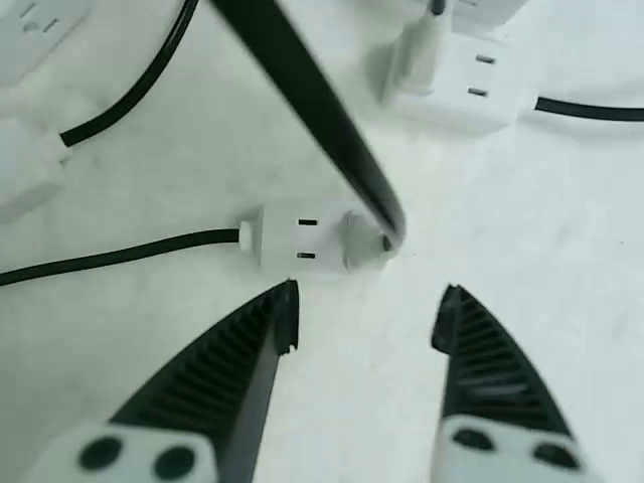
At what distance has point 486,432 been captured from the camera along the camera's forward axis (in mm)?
78

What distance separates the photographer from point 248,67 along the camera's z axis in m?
0.180

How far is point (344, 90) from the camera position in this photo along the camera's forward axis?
182 millimetres

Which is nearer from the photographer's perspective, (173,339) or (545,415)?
(545,415)

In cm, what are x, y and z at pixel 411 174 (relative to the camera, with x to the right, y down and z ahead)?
(3.1, -2.7, 18.3)

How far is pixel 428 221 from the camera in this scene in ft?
0.603

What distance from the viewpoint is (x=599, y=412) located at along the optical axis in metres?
0.189

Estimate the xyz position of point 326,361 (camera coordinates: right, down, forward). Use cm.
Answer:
(-0.3, 4.8, 18.3)

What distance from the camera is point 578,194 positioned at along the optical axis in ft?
0.613

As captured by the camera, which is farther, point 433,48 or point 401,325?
point 401,325

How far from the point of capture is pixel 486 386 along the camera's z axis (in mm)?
89

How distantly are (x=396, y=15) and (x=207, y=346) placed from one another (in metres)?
0.149

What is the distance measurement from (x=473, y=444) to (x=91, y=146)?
170 mm

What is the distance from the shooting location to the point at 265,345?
10.8cm

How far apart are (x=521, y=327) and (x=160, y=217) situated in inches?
5.98

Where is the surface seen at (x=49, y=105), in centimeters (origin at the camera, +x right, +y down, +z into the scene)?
(-11.0, -5.3, 17.6)

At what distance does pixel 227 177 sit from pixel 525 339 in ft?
0.451

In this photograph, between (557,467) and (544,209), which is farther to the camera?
(544,209)

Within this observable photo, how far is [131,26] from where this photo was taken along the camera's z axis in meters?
0.177

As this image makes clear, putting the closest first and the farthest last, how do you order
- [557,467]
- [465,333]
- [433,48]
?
[557,467], [465,333], [433,48]

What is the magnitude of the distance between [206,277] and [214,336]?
7.7 cm

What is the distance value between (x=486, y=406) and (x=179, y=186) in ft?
0.459

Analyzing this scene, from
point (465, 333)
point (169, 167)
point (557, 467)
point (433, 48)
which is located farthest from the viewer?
point (169, 167)
